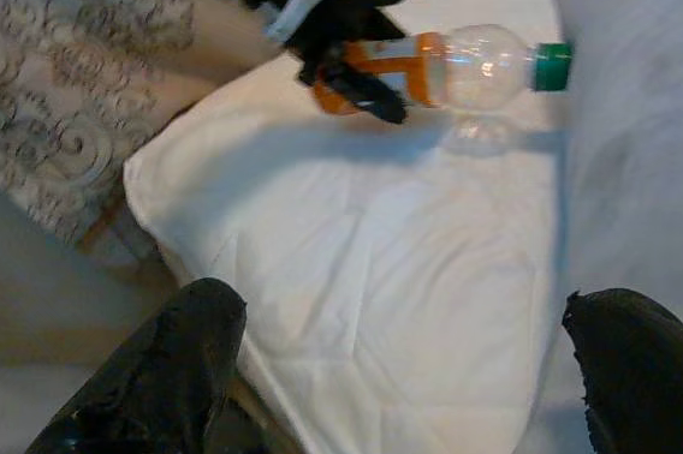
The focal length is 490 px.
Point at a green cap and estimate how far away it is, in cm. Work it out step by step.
Location: (550, 66)
Endpoints: (550, 92), (553, 44)
Size in the image = sqrt((553 - 550)^2 + (92 - 44)^2) = 48 px
Actual size: about 2.7 cm
Distance = focal length * actual size / size in the image = 490 * 2.7 / 48 = 27.6 cm
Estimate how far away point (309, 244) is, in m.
0.339
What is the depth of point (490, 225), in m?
0.305
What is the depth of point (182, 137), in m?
0.437
